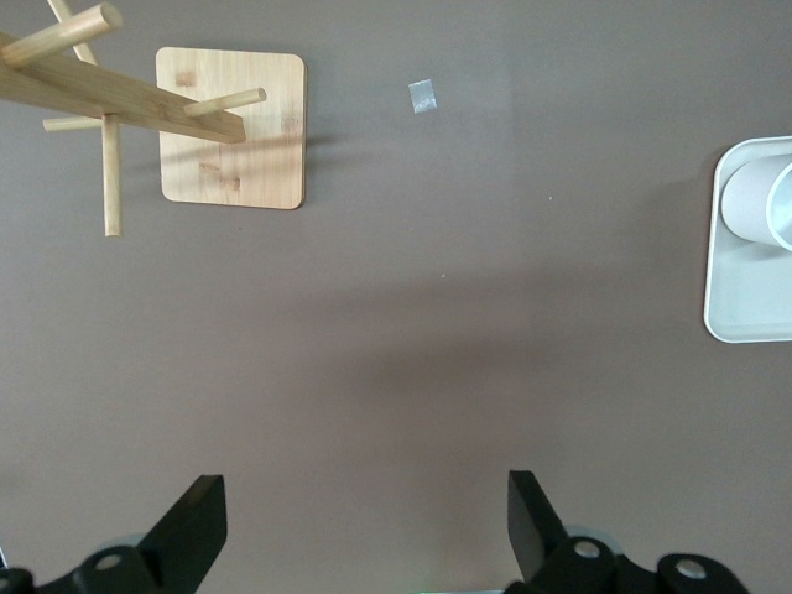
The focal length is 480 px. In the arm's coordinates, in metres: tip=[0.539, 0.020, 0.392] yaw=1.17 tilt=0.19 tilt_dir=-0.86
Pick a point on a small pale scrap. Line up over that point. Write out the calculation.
Small pale scrap: at (422, 93)
Going straight down, the gripper lands at: (419, 268)
Gap right in the image ≈ 0.005 m
Gap up in the image ≈ 0.187 m
Image right, in the arm's axes = (cos(yaw), sin(yaw)) = (cos(1.17), sin(1.17)) = (0.390, 0.921)
Image up, in the arm's axes = (-sin(yaw), cos(yaw)) = (-0.921, 0.390)
Move = gap right × image right + gap up × image up = 0.005 × (0.390, 0.921) + 0.187 × (-0.921, 0.390) = (-0.170, 0.078) m
Goal = tip + move = (0.539, 0.020) + (-0.170, 0.078) = (0.369, 0.098) m
Distance to move = √((-0.170)² + 0.078²) = 0.187 m
Already lined up (within 0.02 m)? 0.187 ≥ 0.02, so no
